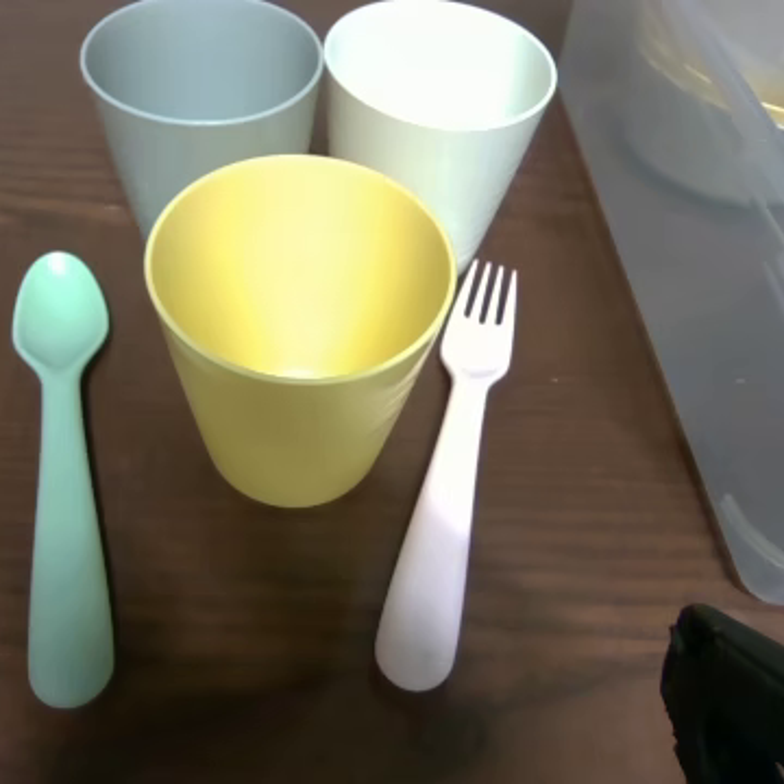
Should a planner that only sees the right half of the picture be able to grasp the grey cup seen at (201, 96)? No
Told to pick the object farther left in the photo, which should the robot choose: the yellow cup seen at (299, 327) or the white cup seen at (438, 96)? The yellow cup
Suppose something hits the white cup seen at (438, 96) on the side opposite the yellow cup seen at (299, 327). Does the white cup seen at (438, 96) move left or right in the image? Left
